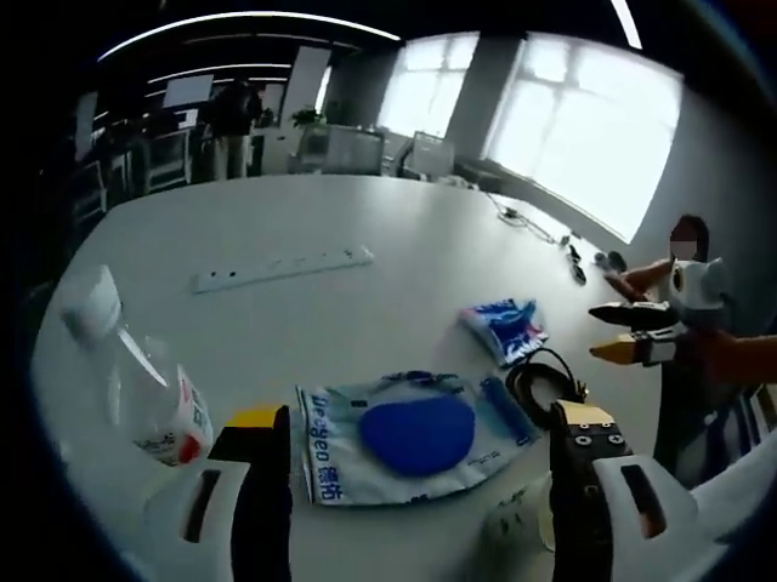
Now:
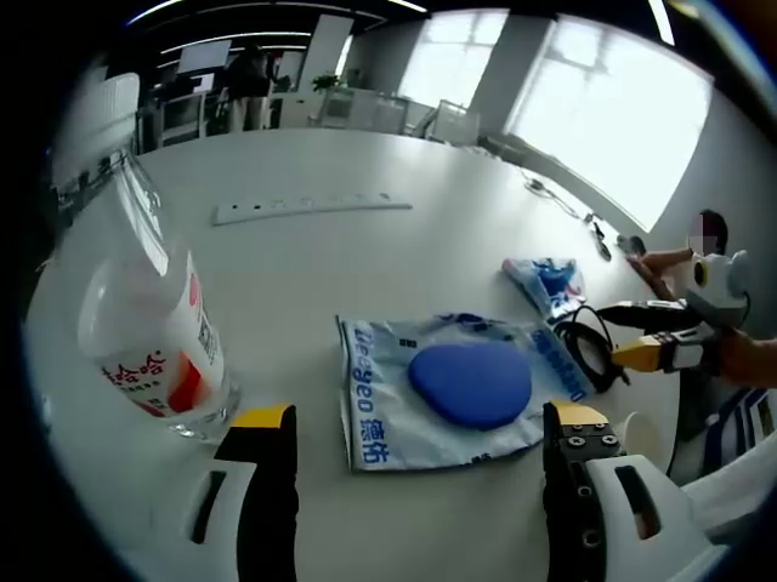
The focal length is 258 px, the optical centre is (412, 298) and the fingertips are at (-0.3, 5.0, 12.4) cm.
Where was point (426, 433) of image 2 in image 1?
[373, 478]
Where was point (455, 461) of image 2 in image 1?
[397, 500]
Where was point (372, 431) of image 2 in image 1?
[328, 476]
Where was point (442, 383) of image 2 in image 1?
[388, 436]
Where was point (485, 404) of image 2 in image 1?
[427, 452]
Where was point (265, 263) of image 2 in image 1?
[241, 333]
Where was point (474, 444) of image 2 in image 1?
[414, 486]
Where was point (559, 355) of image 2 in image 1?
[505, 403]
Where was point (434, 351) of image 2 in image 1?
[381, 408]
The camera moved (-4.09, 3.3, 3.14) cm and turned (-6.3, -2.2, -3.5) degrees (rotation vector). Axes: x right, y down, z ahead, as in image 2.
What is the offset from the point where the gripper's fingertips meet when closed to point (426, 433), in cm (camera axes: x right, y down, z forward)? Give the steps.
Same point in image 1: (373, 478)
Lens distortion: too large to triangulate
Depth by eye ≈ 14.9 cm
Right of the camera ≈ 0.9 cm
Down from the camera ≈ 8.6 cm
Offset = (right, down, depth) − fingertips = (0.9, 8.6, 14.9) − (-0.3, 5.0, 12.4) = (1.2, 3.6, 2.5) cm
Would closing now pinch that exact spot? no
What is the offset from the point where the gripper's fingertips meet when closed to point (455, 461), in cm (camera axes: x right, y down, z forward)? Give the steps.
Same point in image 1: (397, 500)
Lens distortion: too large to triangulate
Depth by eye ≈ 13.6 cm
Right of the camera ≈ 2.7 cm
Down from the camera ≈ 10.1 cm
Offset = (right, down, depth) − fingertips = (2.7, 10.1, 13.6) − (-0.3, 5.0, 12.4) = (3.0, 5.1, 1.2) cm
Would closing now pinch that exact spot? no
